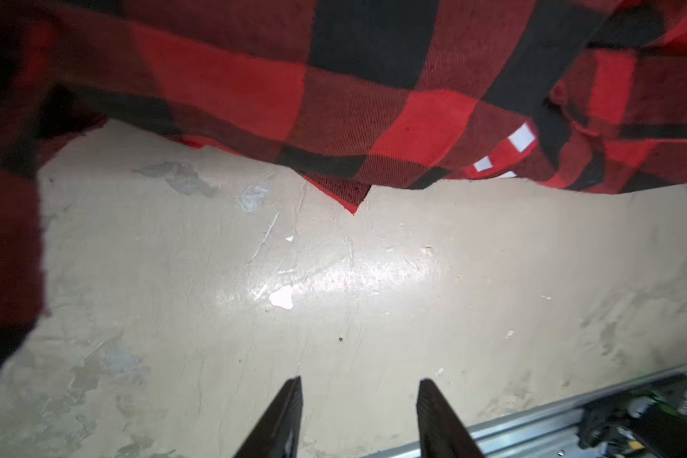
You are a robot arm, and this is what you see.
(1) Which side of the fingers is the shirt at x=365, y=85 on, and how far over? Give it in m.
Solution: Right: 0.003 meters.
(2) Tell me whether the shirt at x=365, y=85 is above or below the gripper axis in the wrist view, and how far. Give it in m.
Solution: Up: 0.089 meters.
(3) How far forward of the tool tip is the shirt at x=365, y=85, along the tool axis? Give it in m.
Solution: About 0.043 meters.
